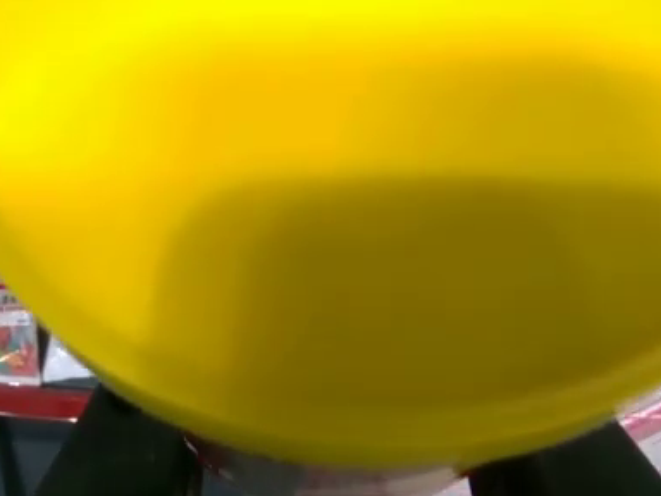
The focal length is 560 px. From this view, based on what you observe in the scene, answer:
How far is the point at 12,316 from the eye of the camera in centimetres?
66.0

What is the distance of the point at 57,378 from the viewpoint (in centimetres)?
65.8

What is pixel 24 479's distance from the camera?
92.7 centimetres

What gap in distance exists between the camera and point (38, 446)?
3.123 ft

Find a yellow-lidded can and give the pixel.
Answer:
(367, 179)
